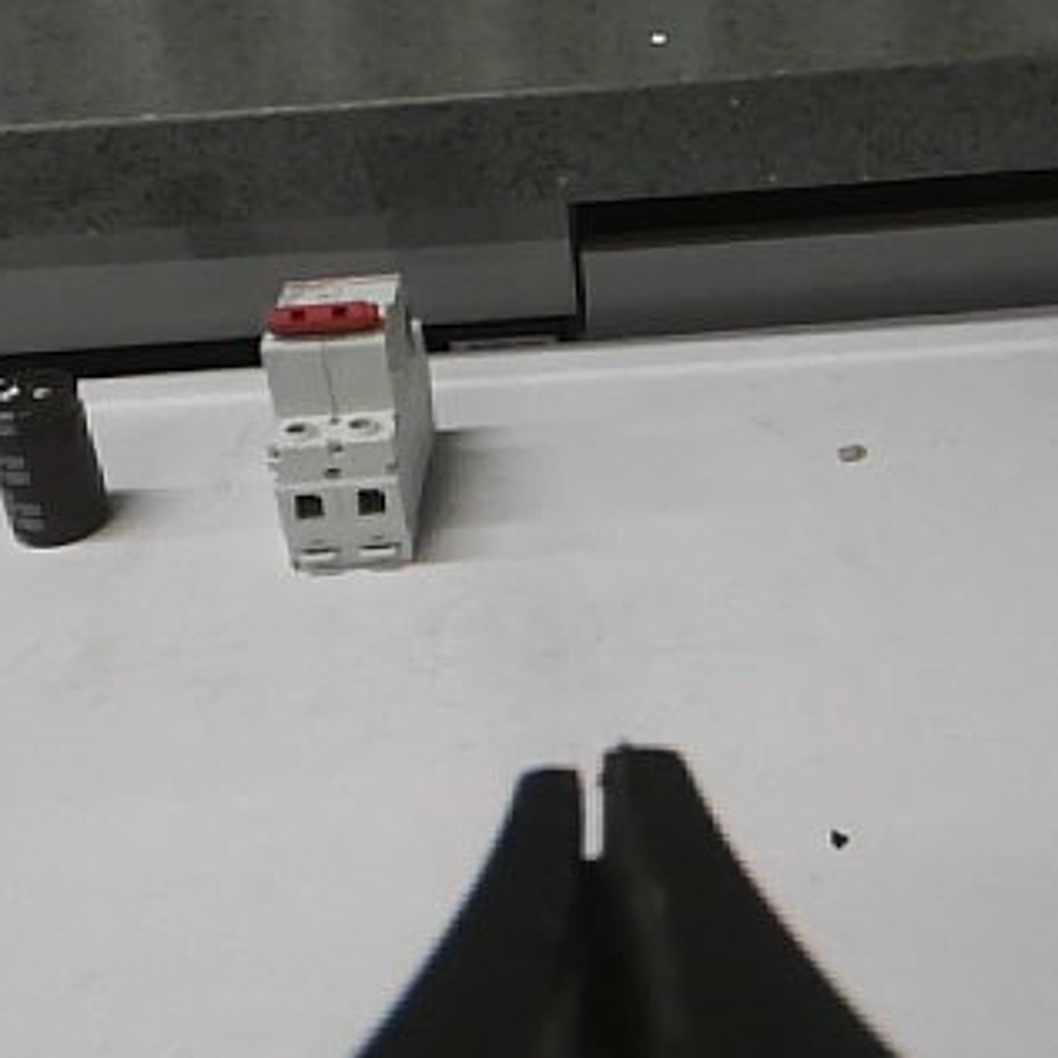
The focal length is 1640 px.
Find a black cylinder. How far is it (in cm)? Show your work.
Pixel: (35, 426)
Endpoints: (17, 377), (69, 539)
Size in the image = sqrt((69 - 17)^2 + (539 - 377)^2) = 170 px
Physical size ≈ 5.1 cm
Depth = focal length * physical size / size in the image = 1640 * 5.1 / 170 = 49.2 cm
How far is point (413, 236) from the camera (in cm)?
57.6
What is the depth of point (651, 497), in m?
0.494
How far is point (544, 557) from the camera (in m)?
0.471
